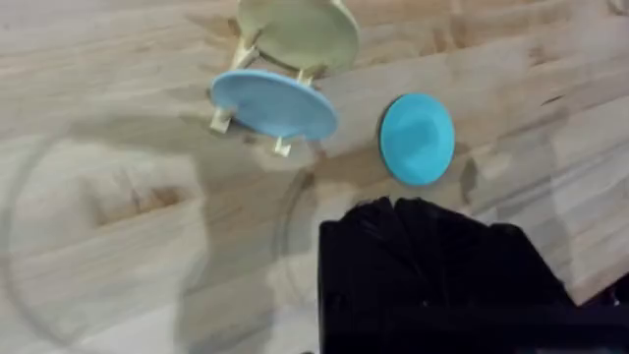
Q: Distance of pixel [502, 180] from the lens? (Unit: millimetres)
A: around 522 millimetres
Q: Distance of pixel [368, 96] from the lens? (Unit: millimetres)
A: around 430 millimetres
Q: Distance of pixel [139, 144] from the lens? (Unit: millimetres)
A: around 335 millimetres
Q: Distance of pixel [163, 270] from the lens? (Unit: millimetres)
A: around 346 millimetres
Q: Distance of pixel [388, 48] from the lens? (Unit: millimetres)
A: around 439 millimetres
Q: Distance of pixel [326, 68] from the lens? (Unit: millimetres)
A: around 363 millimetres
